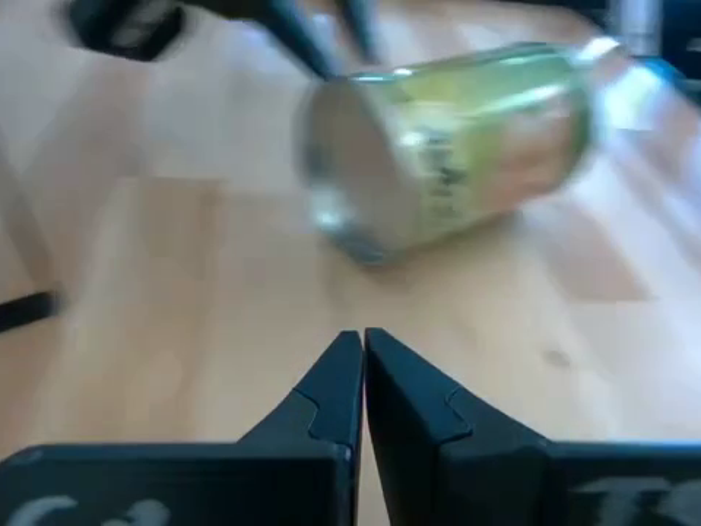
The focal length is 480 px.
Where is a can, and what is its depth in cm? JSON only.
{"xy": [444, 139], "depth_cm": 14.9}
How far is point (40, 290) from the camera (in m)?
0.163
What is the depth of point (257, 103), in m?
0.269
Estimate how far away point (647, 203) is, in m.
0.238
